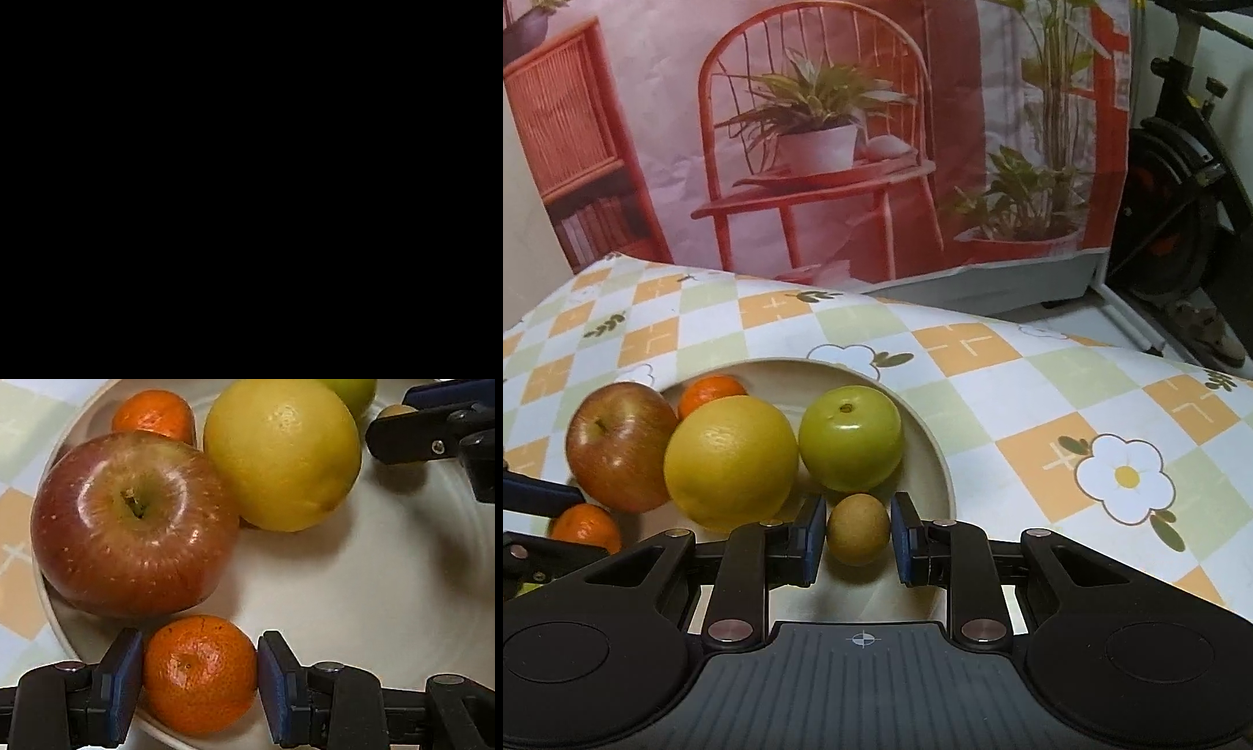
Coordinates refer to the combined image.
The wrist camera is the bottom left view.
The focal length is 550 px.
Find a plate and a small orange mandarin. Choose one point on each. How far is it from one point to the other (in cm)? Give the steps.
Plate: at (465, 590), depth ≈ 19.7 cm
Small orange mandarin: at (200, 672), depth ≈ 14.8 cm
Difference in the image plane ≈ 10.5 cm
Depth difference = 19.7 - 14.8 = 4.9 cm
Total distance = √(difference in the image plane² + depth difference²) = √(10.5² + 4.9²) = 11.6 cm
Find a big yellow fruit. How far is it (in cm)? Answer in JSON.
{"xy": [282, 451], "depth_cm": 17.6}
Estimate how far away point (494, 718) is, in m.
0.08
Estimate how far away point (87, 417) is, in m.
0.23
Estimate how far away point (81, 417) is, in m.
0.22
